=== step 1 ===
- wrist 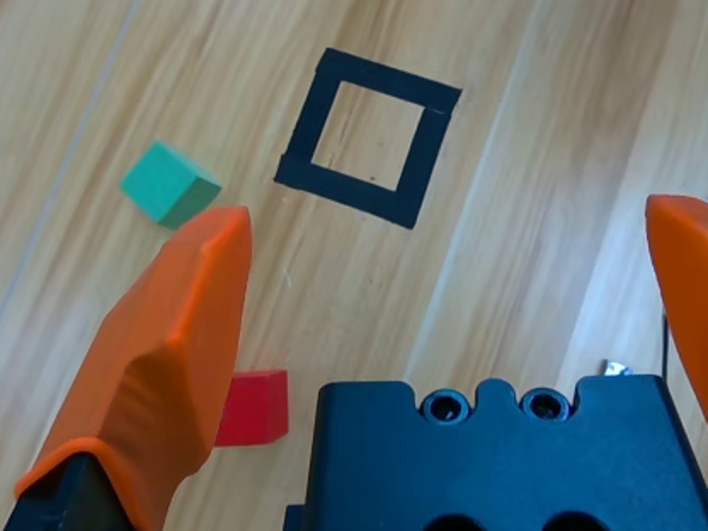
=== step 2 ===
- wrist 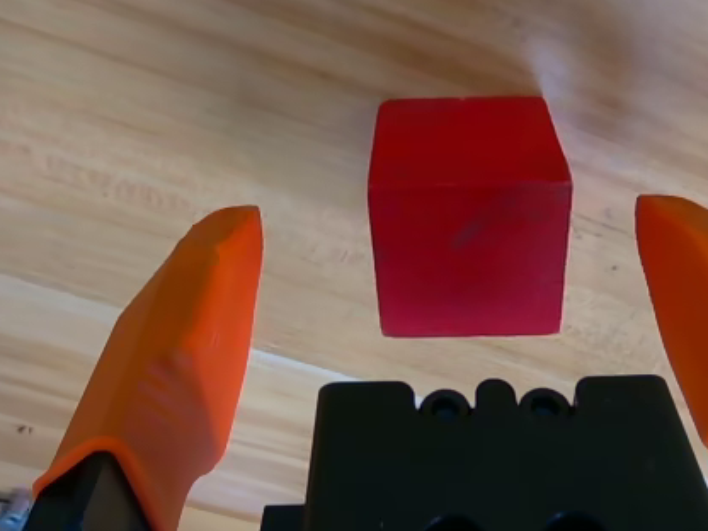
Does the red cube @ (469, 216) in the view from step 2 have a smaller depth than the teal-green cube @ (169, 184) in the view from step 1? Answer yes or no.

Yes.

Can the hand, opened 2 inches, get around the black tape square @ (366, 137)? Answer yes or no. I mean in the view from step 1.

No.

